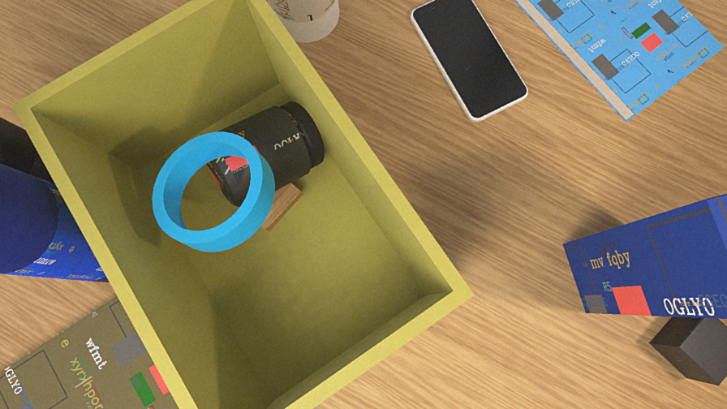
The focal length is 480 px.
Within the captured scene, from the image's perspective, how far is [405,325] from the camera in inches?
12.48

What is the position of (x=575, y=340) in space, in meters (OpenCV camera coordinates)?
(0.211, 0.135, 0.476)

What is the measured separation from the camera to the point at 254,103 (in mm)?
530

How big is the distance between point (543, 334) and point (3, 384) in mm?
529

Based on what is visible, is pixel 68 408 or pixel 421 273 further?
pixel 68 408

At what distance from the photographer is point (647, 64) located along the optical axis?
0.514 metres

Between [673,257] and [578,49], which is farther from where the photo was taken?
[578,49]

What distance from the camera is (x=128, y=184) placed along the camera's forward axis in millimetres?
457

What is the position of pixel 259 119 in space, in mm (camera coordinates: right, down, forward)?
(-96, -78, 443)

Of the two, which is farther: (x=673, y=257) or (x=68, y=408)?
(x=68, y=408)

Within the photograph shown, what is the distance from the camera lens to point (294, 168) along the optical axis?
451 millimetres

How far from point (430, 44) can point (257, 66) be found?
0.193m

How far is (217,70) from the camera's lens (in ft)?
1.466

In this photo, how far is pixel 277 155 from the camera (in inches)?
17.12

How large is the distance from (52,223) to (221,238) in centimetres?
12.0

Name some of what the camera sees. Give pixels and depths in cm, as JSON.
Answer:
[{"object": "jar", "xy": [277, 143], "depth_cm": 43.5}, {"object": "block", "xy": [694, 347], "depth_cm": 42.9}, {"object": "phone", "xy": [469, 57], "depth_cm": 53.1}]

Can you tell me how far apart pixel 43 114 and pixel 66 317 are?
22.9 centimetres

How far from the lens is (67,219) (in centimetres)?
36.6
